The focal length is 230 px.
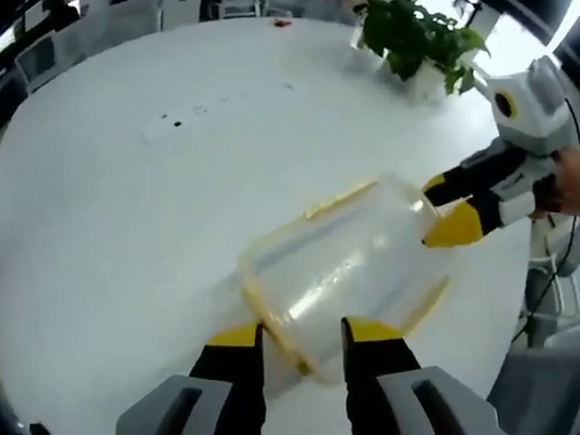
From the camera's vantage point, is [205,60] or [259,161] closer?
[259,161]

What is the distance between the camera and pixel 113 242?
0.180 metres

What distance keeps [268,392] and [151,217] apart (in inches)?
7.70

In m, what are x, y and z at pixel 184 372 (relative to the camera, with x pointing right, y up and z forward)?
(-0.090, -0.128, 0.143)

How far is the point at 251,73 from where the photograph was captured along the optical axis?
36.9 centimetres

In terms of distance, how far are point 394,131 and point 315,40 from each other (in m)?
0.465

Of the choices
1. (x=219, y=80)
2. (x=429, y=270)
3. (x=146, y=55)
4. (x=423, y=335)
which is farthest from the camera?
(x=146, y=55)

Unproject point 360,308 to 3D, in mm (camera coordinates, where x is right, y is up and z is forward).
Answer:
(65, -85, 197)

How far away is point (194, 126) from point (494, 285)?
51.0 cm

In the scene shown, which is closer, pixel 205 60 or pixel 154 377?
pixel 154 377

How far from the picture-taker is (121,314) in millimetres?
152

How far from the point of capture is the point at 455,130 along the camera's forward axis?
465 millimetres

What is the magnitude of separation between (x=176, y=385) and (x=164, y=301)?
0.454ft

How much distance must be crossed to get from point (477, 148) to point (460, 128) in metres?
0.076

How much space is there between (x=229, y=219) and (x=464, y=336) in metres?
0.318

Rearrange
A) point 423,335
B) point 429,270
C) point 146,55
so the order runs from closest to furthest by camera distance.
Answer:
point 423,335 < point 429,270 < point 146,55

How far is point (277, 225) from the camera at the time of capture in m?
0.228

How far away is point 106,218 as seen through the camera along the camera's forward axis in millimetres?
189

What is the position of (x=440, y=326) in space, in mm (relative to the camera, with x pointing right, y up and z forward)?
(172, -128, 202)

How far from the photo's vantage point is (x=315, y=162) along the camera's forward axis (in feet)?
0.922

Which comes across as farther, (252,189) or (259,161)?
(259,161)

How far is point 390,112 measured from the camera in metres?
0.400

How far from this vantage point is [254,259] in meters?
0.201
